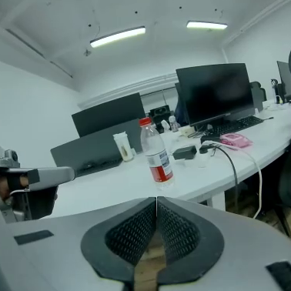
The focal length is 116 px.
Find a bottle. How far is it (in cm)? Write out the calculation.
Location: (156, 151)
Edge pixels: (142, 118), (166, 182)
Apparent size = √((166 - 142)² + (182 - 118)²) = 68 px
Physical size ≈ 19.7 cm
Distance from the camera = focal length × physical size / apparent size = 116 × 19.7 / 68 = 33.6 cm
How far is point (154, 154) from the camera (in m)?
0.318
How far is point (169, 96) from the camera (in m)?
3.517
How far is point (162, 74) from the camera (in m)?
3.075
